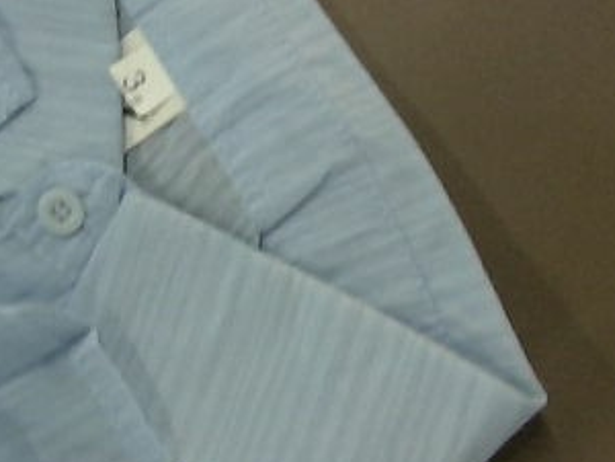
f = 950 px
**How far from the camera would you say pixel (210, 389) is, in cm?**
Somewhere near 23.0 centimeters.

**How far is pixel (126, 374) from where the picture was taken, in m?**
The depth is 0.233 meters.

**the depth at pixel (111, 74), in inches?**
It's about 9.2 inches away.

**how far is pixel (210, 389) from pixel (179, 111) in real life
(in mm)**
Close to 67 millimeters.

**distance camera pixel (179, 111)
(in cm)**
Close to 23.2 centimeters.

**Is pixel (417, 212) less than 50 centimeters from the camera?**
yes

